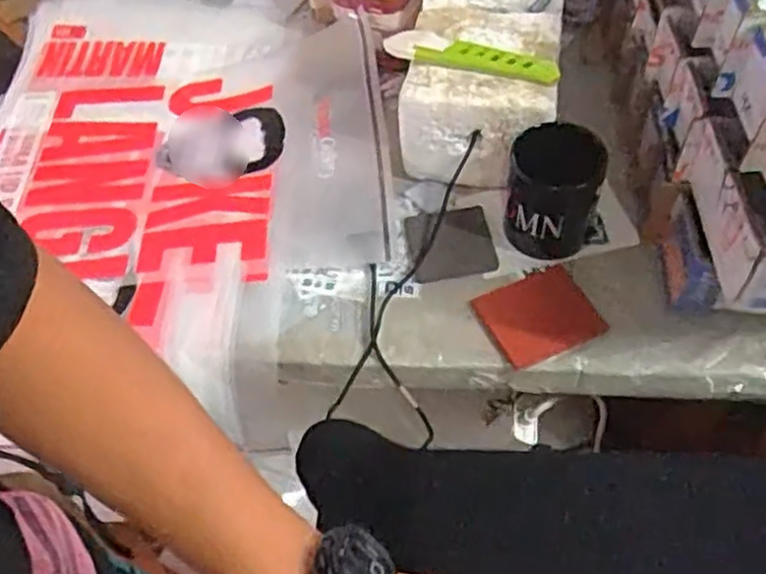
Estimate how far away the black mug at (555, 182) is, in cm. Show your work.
Endpoints: (555, 121), (555, 260)
Actual span ~ 12.2 cm
Apparent span = 260 - 121 = 139 px
Focal length ~ 740 px
Depth = focal length * actual span / apparent span = 740 * 12.2 / 139 = 64.9 cm
